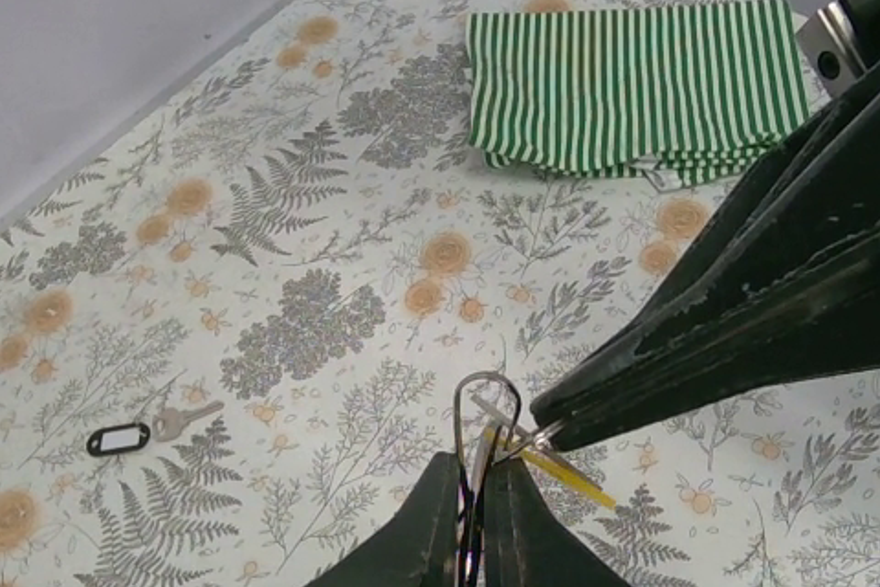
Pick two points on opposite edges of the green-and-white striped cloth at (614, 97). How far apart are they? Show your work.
True size ~ 26.3 cm
Edges: (472, 104), (803, 88)
Size in the image = sqrt((803 - 472)**2 + (104 - 88)**2) = 331 px
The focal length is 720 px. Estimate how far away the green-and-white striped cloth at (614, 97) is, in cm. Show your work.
Depth = focal length * true size / size in the image = 720 * 26.3 / 331 = 57.2 cm
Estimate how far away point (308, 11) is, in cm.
69.7
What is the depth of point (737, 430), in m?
0.465
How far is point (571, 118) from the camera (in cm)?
57.2
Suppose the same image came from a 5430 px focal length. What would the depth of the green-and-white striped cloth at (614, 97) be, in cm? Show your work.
Depth = focal length * true size / size in the image = 5430 * 26.3 / 331 = 431.4 cm
